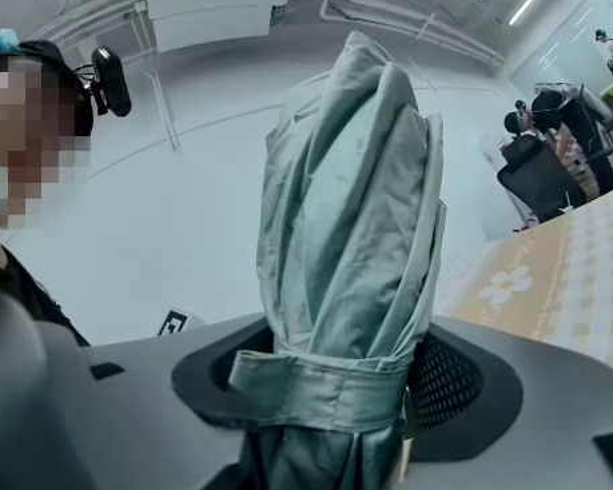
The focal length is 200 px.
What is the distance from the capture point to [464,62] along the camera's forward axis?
2.202m

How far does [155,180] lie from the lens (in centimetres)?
96.6

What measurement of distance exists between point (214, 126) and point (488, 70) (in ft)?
19.008

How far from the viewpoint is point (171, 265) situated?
2.954 ft

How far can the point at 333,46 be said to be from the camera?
59.72 inches

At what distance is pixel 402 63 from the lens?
5.405 ft

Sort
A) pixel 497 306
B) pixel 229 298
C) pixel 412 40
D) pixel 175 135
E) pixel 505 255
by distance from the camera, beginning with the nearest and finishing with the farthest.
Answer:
pixel 497 306
pixel 505 255
pixel 229 298
pixel 175 135
pixel 412 40

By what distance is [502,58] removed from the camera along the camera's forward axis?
1.806m

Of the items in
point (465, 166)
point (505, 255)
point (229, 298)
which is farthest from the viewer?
point (465, 166)

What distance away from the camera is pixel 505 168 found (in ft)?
2.945

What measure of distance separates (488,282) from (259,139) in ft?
4.318

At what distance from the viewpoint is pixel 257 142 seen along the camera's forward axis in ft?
3.615

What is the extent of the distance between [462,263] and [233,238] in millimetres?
1101

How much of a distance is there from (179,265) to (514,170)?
2.039 metres

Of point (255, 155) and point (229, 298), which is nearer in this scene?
point (229, 298)

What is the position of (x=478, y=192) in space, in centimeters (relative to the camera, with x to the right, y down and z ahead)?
(141.4, -39.6, 126.1)

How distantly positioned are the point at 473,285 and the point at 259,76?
73.56 inches

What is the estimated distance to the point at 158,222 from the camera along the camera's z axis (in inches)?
36.55

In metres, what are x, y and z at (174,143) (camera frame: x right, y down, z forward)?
(-0.802, -0.561, 1.022)

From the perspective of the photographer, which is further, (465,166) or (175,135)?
(465,166)

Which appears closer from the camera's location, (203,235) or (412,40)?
(203,235)

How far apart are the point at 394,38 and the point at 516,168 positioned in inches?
104.17

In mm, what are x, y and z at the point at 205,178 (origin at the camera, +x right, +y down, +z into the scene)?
(-552, -339, 1012)
